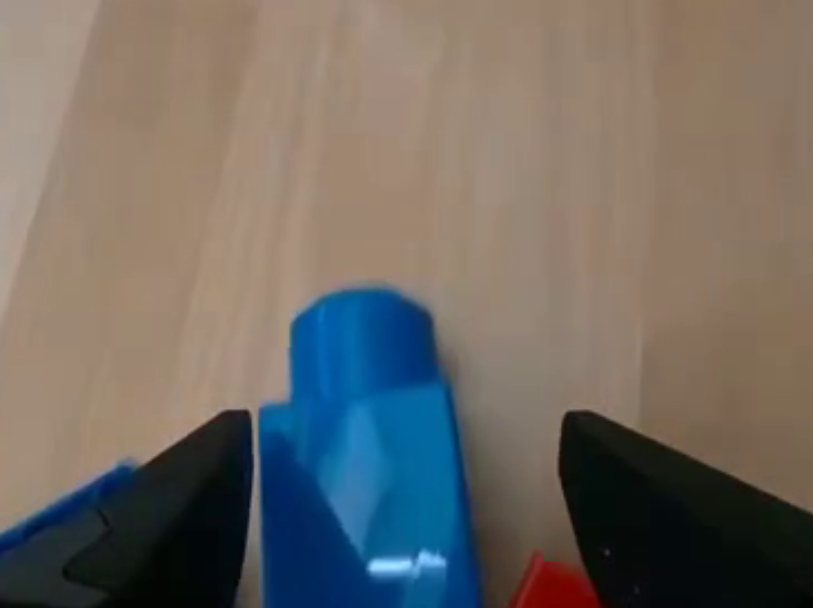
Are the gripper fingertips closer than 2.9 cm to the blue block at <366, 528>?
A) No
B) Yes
B)
